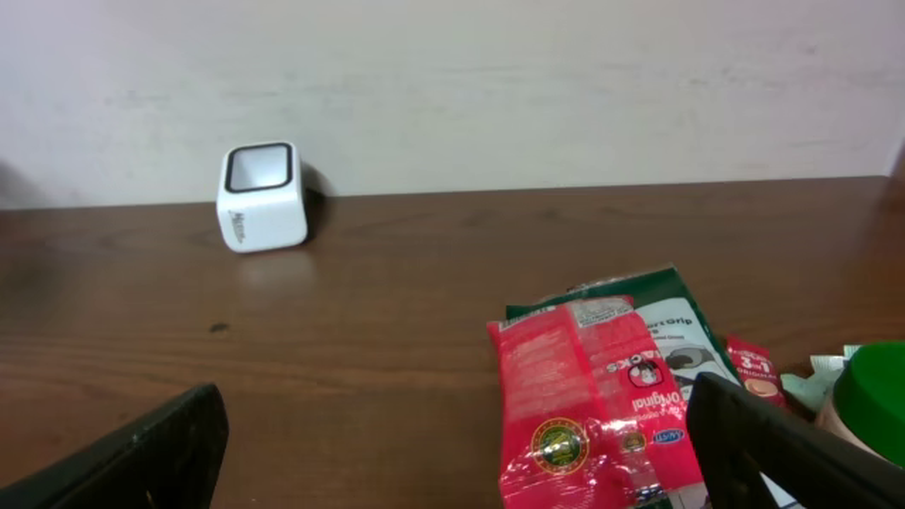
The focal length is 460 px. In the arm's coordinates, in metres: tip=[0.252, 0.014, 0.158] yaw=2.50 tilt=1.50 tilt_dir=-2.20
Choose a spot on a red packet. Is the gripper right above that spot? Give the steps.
Red packet: pixel (750, 358)
Where the gripper would land: below the image
Error right in the image ≈ 0.196 m
Error up in the image ≈ 0.177 m
Image right, in the arm's axes = (cos(yaw), sin(yaw)) = (cos(2.50), sin(2.50)) = (-0.801, 0.598)
Image up, in the arm's axes = (-sin(yaw), cos(yaw)) = (-0.598, -0.801)
Move = error right · image right + error up · image up = 0.196 · (-0.801, 0.598) + 0.177 · (-0.598, -0.801) = (-0.263, -0.025) m
New position = tip + move = (0.252, 0.014) + (-0.263, -0.025) = (-0.011, -0.011) m
Distance to move = √((-0.263)² + (-0.025)²) = 0.264 m
Lined up (within 0.02 m)? 0.264 ≥ 0.02, so no
